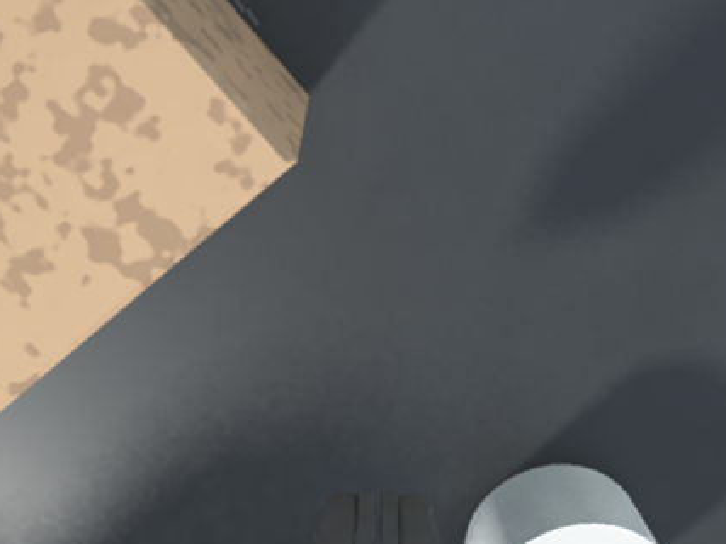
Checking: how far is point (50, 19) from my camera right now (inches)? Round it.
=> 3 inches.
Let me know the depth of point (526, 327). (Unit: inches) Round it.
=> 6 inches.
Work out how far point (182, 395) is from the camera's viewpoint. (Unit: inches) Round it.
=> 6 inches.
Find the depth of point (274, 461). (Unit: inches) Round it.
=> 6 inches.
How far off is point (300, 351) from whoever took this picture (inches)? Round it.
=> 6 inches.
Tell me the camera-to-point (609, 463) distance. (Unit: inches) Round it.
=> 6 inches.
